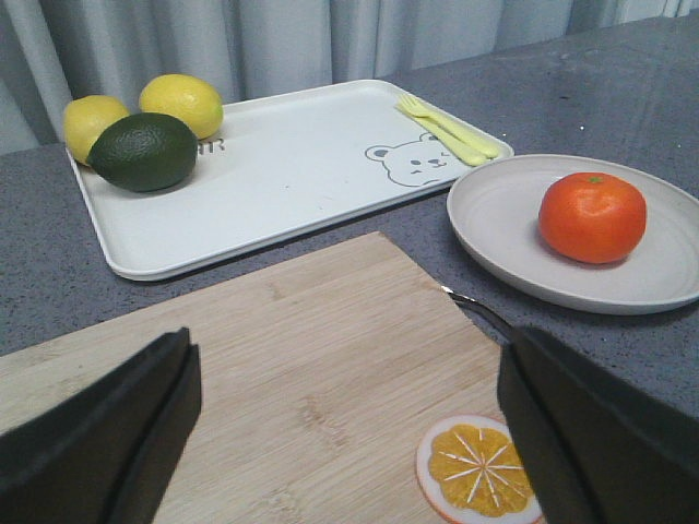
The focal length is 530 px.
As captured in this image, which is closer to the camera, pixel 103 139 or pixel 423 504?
pixel 423 504

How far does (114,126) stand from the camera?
445 mm

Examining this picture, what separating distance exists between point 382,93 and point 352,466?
513 mm

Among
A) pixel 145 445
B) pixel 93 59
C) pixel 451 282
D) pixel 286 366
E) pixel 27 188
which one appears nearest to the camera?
pixel 145 445

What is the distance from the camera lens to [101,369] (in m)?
0.29

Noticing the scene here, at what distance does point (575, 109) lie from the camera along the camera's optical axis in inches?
25.30

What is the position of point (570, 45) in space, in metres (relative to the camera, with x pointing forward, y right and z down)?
(0.866, 0.353, -0.309)

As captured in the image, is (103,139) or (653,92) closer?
(103,139)

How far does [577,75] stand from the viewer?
2.435 ft

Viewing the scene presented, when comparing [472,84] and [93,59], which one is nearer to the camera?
[93,59]

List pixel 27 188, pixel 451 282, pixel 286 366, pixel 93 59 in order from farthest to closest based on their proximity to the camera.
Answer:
1. pixel 93 59
2. pixel 27 188
3. pixel 451 282
4. pixel 286 366

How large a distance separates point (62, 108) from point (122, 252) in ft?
0.82

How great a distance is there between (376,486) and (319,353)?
0.273ft

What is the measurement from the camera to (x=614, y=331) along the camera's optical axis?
13.44 inches

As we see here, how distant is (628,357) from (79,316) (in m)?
0.34

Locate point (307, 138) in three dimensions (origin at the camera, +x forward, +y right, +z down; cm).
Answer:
(56.8, -4.6, -10.6)

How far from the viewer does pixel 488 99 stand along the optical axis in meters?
0.67

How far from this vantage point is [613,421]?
0.258 feet

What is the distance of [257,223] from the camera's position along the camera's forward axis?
1.420 ft

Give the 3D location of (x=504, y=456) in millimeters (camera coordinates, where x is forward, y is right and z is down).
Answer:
(247, 70, 100)

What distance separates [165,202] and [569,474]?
0.42 m

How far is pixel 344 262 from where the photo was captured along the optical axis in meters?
0.37

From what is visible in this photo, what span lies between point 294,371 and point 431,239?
176 millimetres
